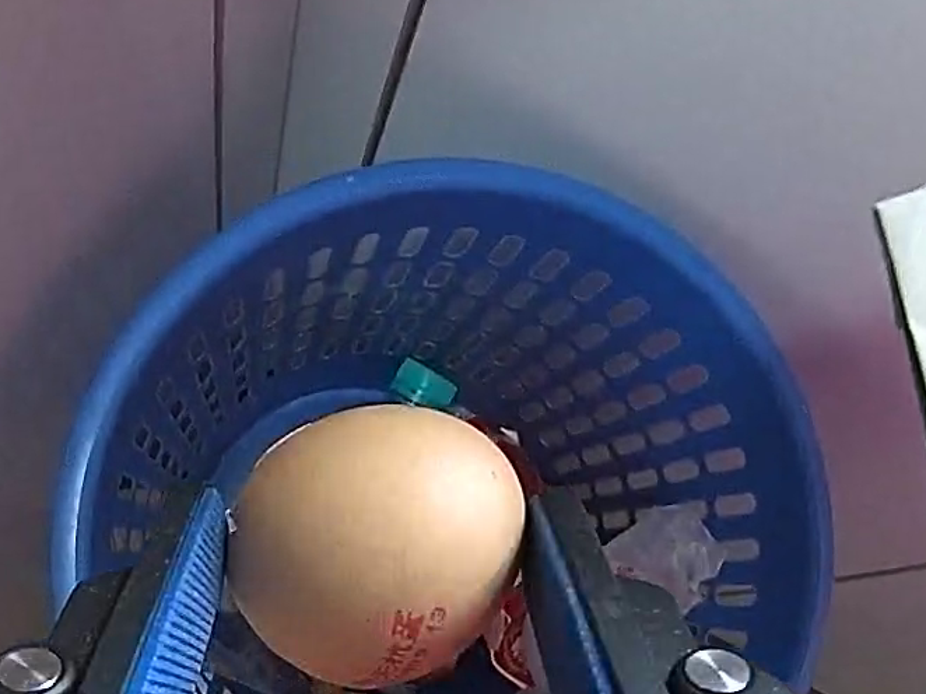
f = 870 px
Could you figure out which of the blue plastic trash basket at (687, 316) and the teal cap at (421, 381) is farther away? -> the teal cap
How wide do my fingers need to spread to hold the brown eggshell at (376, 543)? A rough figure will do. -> 4 centimetres
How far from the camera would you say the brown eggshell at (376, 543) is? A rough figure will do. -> 10 centimetres
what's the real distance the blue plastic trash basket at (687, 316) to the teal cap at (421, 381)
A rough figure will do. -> 16 centimetres
